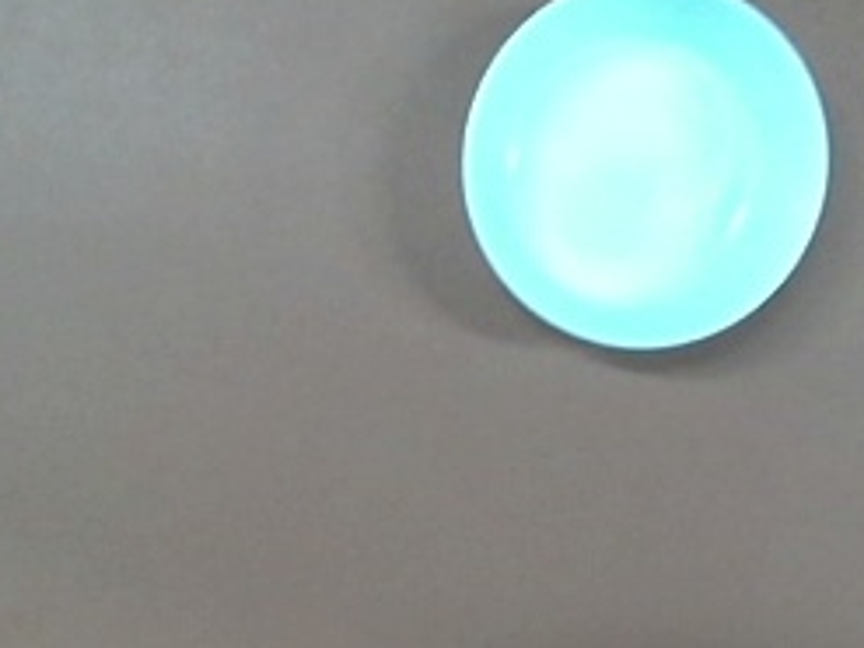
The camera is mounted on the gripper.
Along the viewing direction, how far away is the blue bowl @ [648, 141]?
The blue bowl @ [648, 141] appears at a camera distance of 0.481 m.
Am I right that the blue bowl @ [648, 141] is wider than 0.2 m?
No.
